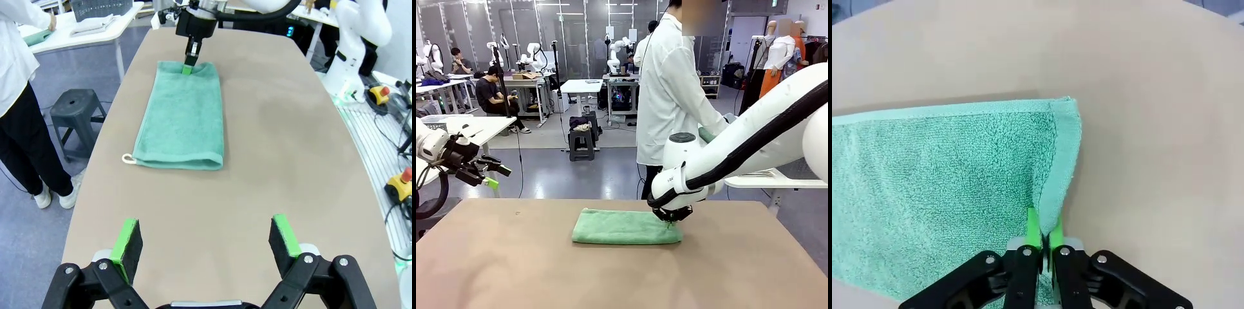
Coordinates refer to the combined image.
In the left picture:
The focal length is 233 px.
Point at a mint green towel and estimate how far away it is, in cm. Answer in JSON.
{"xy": [183, 116], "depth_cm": 50.6}
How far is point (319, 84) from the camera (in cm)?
64.9
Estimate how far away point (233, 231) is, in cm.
35.6
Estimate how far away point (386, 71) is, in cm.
237.2
